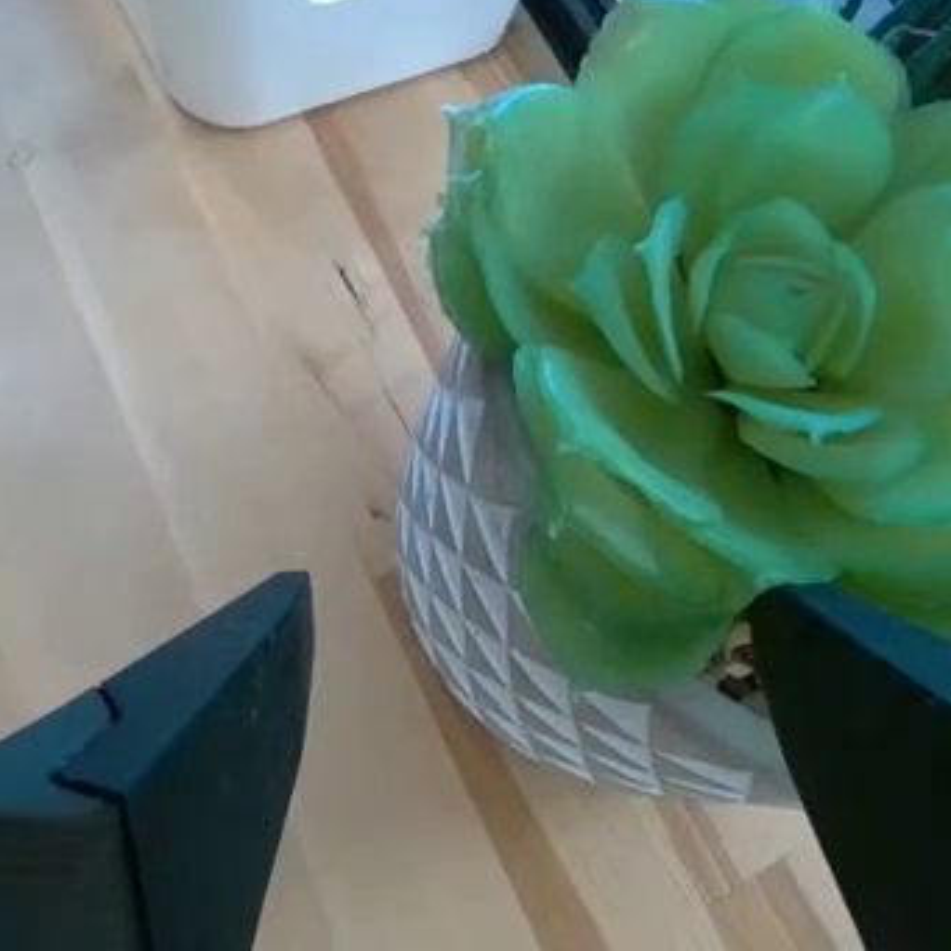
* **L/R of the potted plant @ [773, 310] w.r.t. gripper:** right
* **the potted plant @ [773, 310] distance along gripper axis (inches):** 0.7
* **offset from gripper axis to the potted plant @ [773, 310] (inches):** right 1.2 / up 1.3
